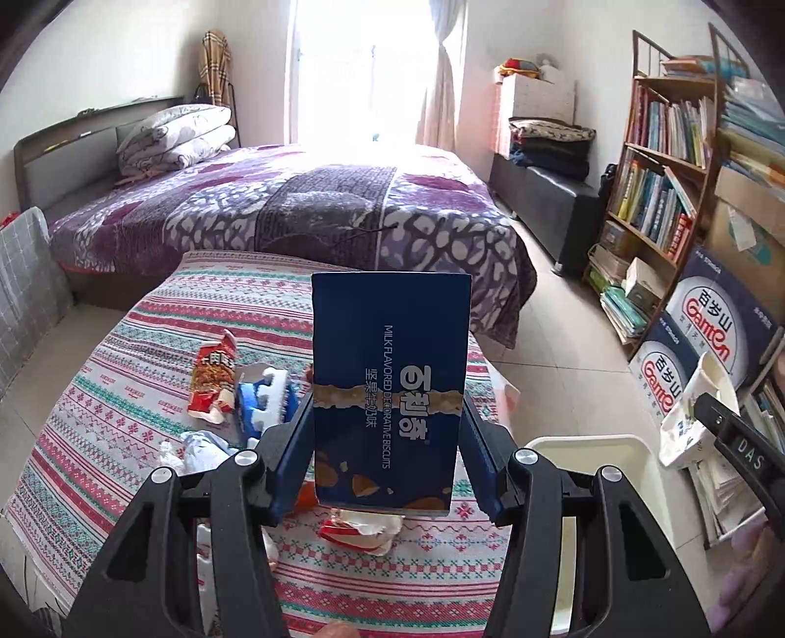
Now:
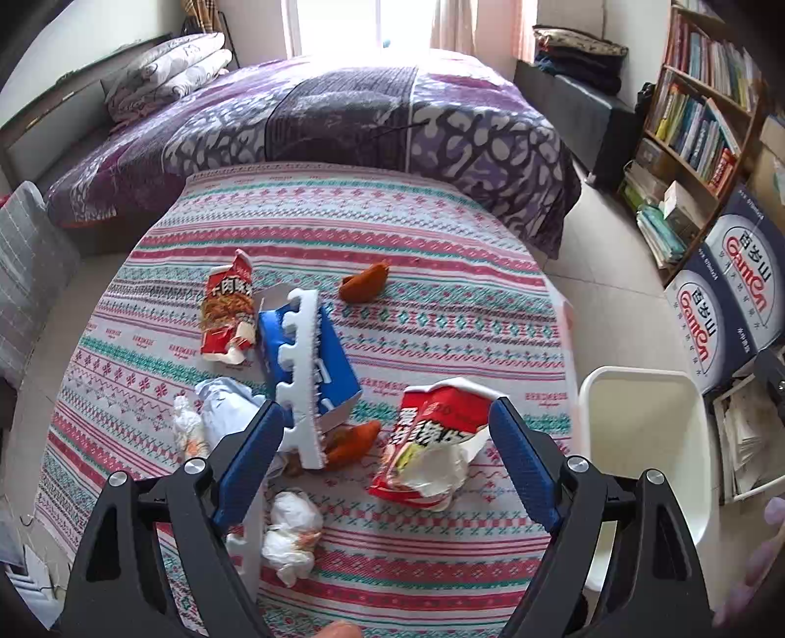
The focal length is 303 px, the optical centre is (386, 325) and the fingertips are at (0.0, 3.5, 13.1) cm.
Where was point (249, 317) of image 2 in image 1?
[230, 386]
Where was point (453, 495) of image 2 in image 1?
[392, 542]
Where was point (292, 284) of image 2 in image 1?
[268, 364]
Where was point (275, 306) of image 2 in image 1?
[253, 380]
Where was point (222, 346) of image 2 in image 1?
[206, 406]
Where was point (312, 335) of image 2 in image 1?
[280, 405]
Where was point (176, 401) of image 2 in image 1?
[162, 445]
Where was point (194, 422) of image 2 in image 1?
[176, 464]
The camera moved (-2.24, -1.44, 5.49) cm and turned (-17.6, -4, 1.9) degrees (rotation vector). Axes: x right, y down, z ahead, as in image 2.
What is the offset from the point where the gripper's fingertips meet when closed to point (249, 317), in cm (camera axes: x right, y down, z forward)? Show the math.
Same point in image 1: (230, 386)
Lens distortion: too large to triangulate
Estimated depth ≈ 24.4 cm
Right of the camera ≈ -11.9 cm
Down from the camera ≈ -0.7 cm
Offset = (right, down, depth) - fingertips = (-11.9, -0.7, 24.4) - (0.0, 3.5, 13.1) = (-11.9, -4.2, 11.3) cm
Would closing now pinch that exact spot? no
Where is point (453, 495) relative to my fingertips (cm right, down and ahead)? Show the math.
Same point in image 1: (392, 542)
Lens distortion: too large to triangulate
Estimated depth ≈ 19.6 cm
Right of the camera ≈ 4.9 cm
Down from the camera ≈ 12.6 cm
Offset = (right, down, depth) - fingertips = (4.9, 12.6, 19.6) - (0.0, 3.5, 13.1) = (4.9, 9.1, 6.5) cm
Would closing now pinch that exact spot? no
